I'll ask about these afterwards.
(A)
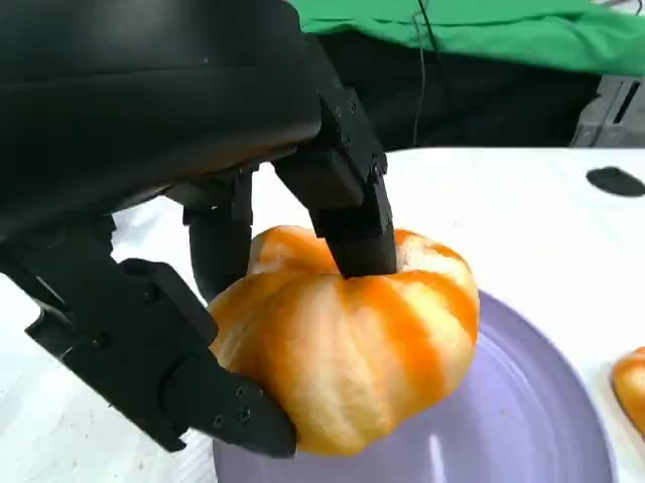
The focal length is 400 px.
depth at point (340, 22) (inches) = 22.0
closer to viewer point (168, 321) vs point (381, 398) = point (168, 321)
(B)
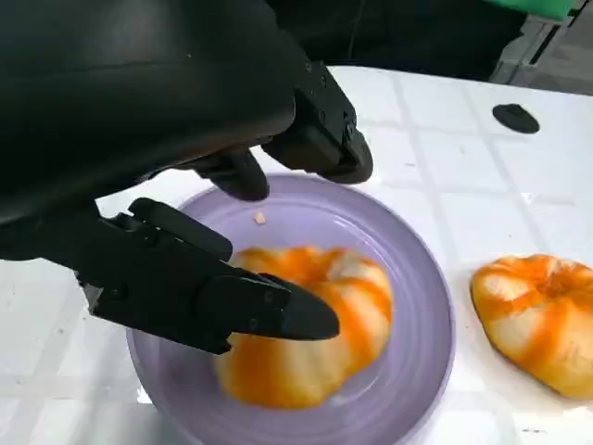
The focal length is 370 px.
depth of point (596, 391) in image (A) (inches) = 9.4
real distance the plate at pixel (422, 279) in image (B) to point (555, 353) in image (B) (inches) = 3.4
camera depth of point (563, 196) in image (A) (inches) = 15.9
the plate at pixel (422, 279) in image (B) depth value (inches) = 9.8
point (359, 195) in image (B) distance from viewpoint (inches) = 10.9
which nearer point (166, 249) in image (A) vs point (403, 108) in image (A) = point (166, 249) in image (A)
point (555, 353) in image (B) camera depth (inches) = 8.3
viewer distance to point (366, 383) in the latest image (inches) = 8.4
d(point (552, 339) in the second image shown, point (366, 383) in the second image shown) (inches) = 4.5
